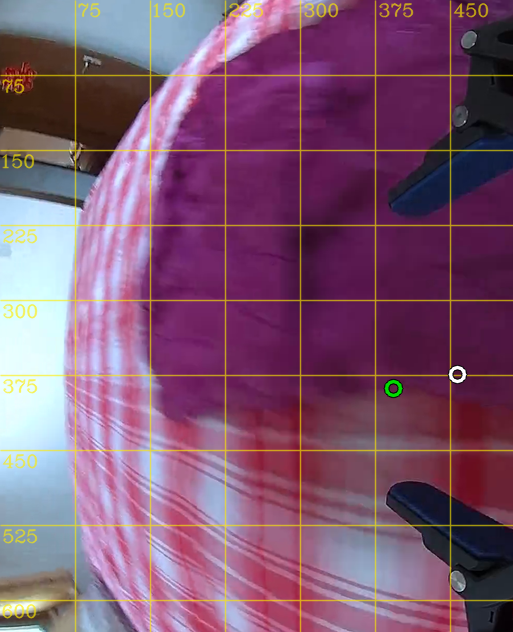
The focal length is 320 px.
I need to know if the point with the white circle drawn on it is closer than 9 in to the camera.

yes

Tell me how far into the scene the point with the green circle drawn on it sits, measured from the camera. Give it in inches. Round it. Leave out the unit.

7

